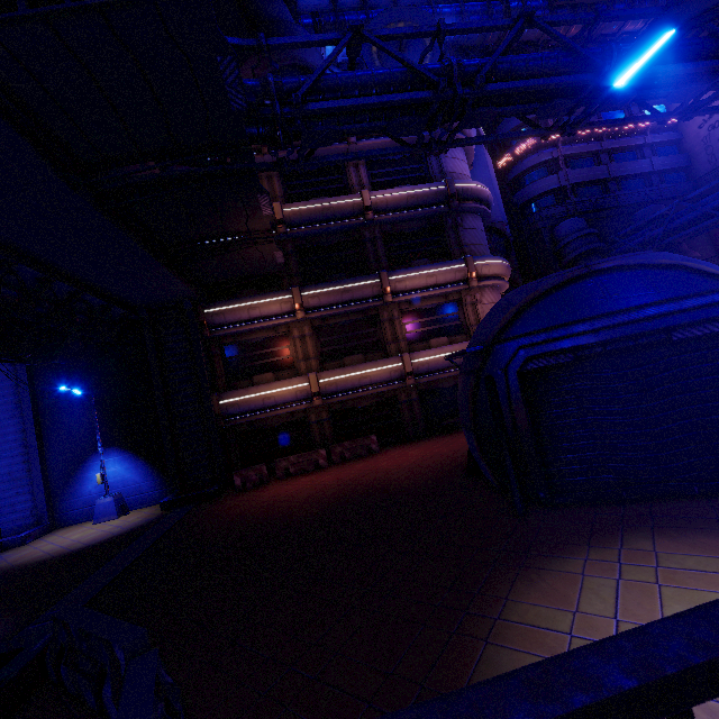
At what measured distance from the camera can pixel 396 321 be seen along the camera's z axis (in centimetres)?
2028

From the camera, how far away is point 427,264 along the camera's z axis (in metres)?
20.2

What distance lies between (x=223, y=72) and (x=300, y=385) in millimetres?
13408

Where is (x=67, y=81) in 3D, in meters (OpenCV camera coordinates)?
(-5.39, -5.14, 6.65)

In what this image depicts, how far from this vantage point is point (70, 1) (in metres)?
5.32

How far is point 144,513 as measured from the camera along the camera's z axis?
52.1 ft

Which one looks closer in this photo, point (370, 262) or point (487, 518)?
point (487, 518)

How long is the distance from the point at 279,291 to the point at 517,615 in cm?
1705

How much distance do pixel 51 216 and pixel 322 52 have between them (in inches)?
1160

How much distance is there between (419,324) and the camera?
20.9 m

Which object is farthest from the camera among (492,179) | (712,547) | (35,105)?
(492,179)

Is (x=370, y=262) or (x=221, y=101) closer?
(x=221, y=101)

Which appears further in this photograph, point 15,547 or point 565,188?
point 565,188

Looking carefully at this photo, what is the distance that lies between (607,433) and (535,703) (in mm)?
8504

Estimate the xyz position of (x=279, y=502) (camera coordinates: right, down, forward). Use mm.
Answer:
(-2889, 5152, 12930)

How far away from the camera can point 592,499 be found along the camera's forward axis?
7.60 metres

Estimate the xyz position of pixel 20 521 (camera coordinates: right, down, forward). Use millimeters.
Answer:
(-15458, 7408, 16406)

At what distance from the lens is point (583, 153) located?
35844 millimetres

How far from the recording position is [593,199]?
3519cm

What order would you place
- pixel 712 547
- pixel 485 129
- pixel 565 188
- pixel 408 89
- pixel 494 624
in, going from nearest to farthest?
pixel 494 624
pixel 712 547
pixel 408 89
pixel 565 188
pixel 485 129

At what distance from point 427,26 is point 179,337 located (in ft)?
52.0

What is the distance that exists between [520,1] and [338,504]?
139ft

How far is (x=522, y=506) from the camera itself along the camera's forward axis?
25.6 ft
